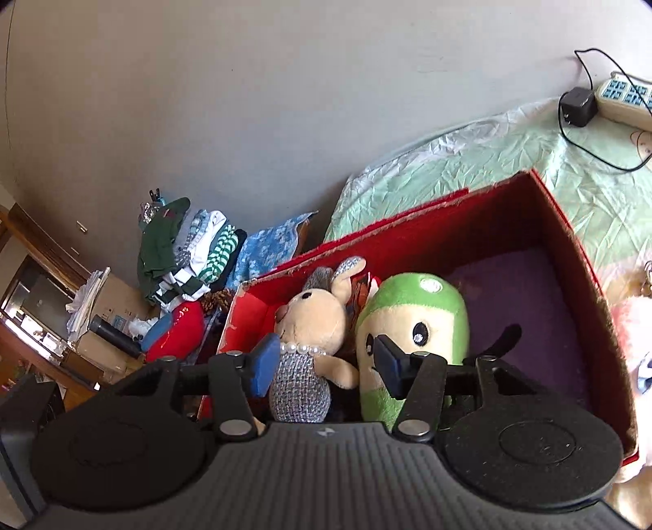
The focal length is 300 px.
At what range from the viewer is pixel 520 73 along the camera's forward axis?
0.343m

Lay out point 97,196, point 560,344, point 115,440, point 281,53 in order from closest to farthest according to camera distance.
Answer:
point 115,440 < point 560,344 < point 281,53 < point 97,196

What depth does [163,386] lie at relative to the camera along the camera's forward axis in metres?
0.067

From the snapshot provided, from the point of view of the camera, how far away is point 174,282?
62.2cm

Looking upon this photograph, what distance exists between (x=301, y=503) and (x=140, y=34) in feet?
2.560

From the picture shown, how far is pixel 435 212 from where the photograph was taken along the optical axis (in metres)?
0.207

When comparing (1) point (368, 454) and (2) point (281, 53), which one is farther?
(2) point (281, 53)

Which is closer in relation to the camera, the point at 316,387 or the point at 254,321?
the point at 316,387

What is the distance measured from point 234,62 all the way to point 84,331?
1028 mm

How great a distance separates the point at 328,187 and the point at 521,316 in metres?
0.546

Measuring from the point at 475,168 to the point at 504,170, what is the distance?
0.162 ft

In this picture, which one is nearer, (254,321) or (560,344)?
(560,344)

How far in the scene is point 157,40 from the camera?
17.15 inches

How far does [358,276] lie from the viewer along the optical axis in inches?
10.14

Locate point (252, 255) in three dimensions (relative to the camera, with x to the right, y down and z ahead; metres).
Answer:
(-0.172, -0.020, 0.685)

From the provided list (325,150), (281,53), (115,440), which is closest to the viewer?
(115,440)

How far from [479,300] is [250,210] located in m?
0.692

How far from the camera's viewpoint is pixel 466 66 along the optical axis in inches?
14.68

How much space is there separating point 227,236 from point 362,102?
445 mm

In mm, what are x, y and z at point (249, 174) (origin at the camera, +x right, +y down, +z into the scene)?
(-188, -217, 693)

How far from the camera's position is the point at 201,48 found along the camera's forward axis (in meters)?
0.450

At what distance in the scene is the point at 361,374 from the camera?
17.1 centimetres

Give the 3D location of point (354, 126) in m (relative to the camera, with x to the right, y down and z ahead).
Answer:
(0.050, -0.259, 0.528)
